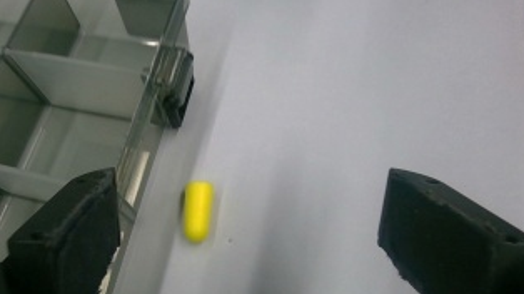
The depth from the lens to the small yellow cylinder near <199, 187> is 153 millimetres.
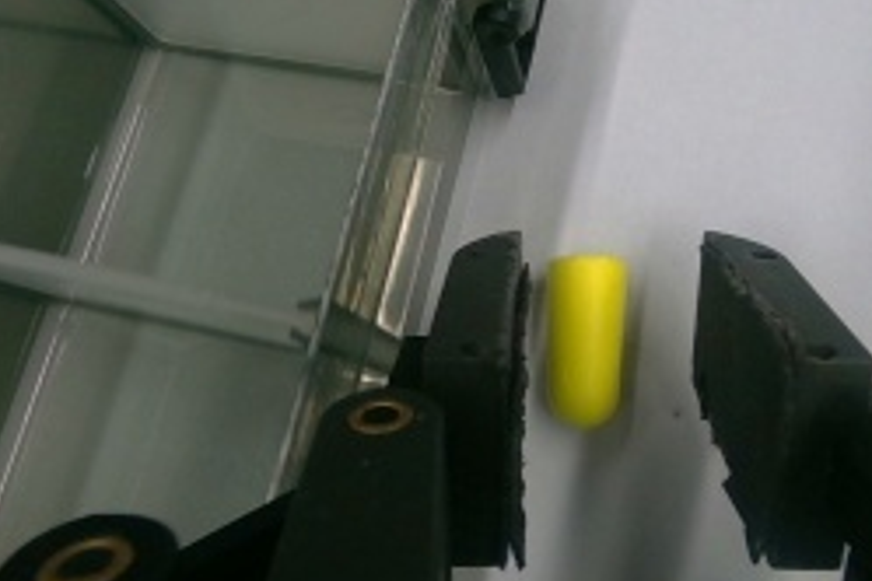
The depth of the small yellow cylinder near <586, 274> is 111 millimetres.
